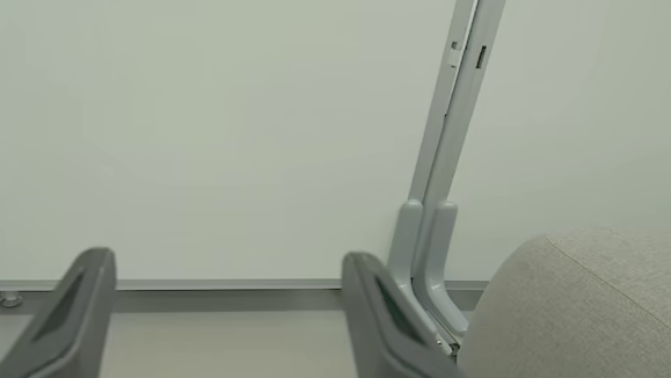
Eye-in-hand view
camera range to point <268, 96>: 86.5 cm
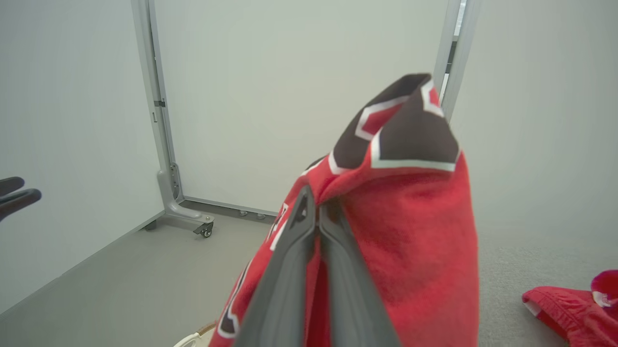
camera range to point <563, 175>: 68.4 cm
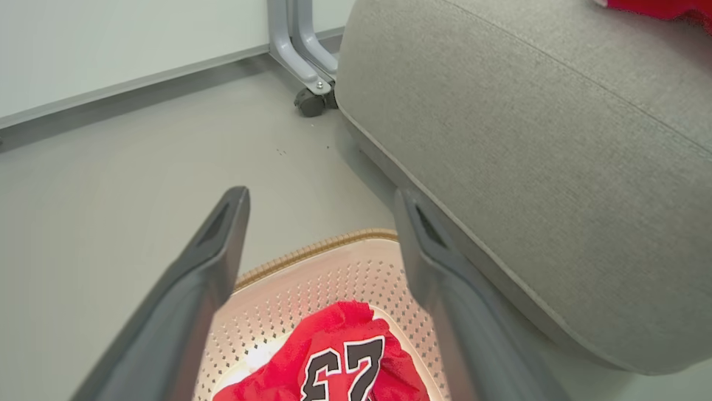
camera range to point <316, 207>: 60.3 cm
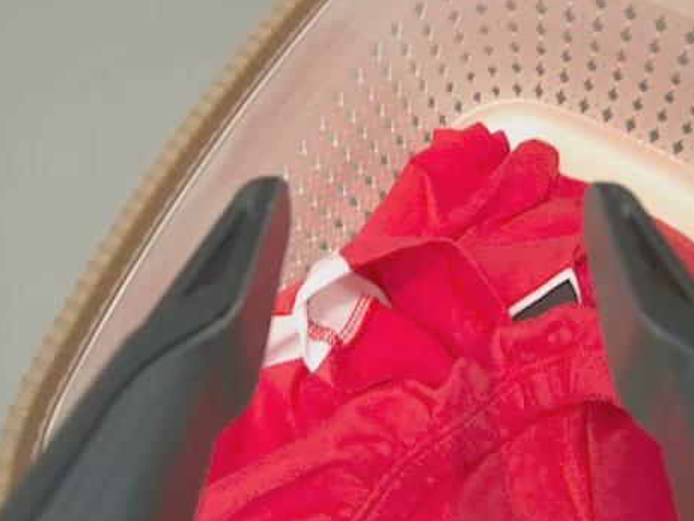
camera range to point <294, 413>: 26.6 cm
